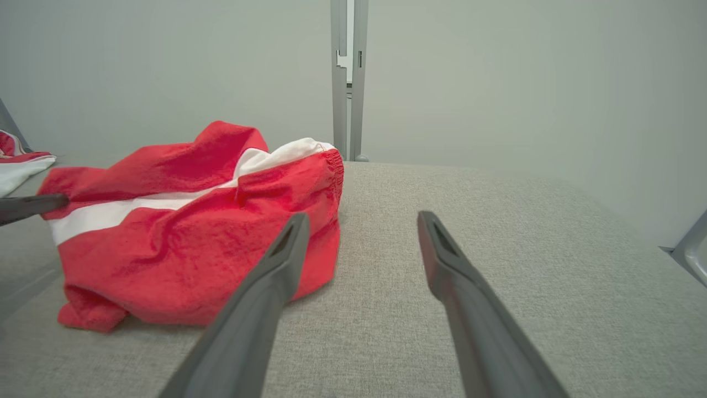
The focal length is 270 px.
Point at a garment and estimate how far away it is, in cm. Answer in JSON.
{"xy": [173, 219], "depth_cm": 18.8}
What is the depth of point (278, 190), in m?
0.20
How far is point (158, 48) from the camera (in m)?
0.64
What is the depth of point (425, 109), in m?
0.69
